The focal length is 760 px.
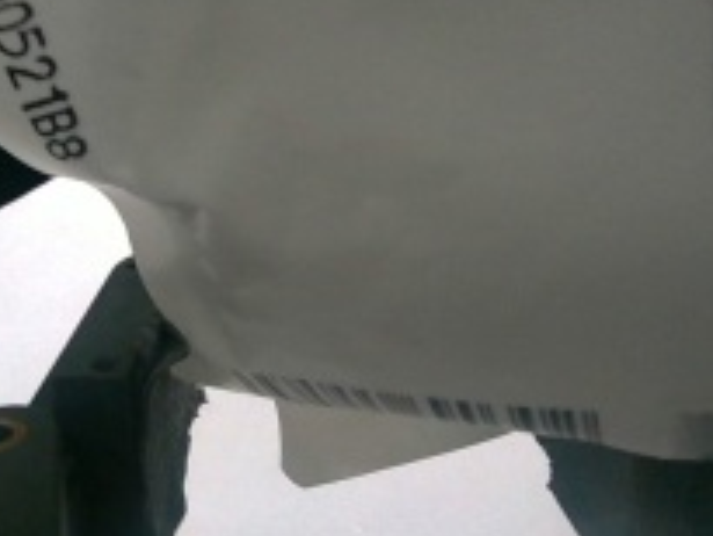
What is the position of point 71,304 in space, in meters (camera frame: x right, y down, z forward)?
(-0.131, 0.017, 0.337)

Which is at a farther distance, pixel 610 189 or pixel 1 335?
pixel 1 335

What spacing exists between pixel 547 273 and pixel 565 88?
1.4 cm

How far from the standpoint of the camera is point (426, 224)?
6.2cm

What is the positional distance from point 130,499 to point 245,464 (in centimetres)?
16.1

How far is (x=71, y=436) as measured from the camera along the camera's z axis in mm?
74

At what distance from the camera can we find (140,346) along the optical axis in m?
0.08

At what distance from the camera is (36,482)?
6.3cm

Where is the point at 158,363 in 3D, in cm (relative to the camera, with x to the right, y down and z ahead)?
(-2.1, 1.0, 7.9)

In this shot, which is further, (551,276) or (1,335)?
(1,335)

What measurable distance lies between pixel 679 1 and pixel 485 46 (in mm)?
13

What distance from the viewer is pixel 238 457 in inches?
9.27

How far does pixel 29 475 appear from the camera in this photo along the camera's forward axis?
0.209 feet

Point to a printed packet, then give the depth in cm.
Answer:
(526, 137), 5.8 cm

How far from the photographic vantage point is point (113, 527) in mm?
77

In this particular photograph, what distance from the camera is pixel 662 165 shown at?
0.184 ft
